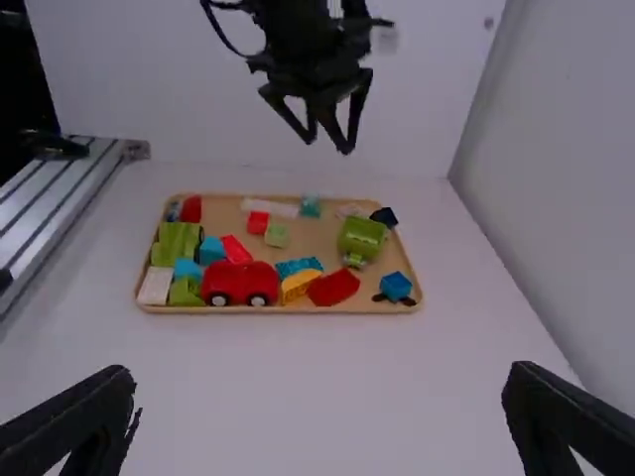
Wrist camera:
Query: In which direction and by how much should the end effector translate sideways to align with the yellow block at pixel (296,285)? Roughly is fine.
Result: Just about 3 cm to the left.
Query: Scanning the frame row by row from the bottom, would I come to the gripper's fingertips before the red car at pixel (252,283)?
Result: Yes.
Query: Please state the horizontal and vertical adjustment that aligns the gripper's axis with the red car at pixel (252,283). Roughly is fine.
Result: It's 8 cm to the left and 18 cm down.
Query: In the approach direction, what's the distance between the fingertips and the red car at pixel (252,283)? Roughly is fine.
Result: It's 34 cm.
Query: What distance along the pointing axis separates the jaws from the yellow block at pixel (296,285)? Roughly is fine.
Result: 35 cm.
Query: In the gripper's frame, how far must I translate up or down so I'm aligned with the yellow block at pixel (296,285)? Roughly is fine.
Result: You'd move 19 cm down.
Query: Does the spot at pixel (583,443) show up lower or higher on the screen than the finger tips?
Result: In the camera image, the spot at pixel (583,443) appears lower than the finger tips.
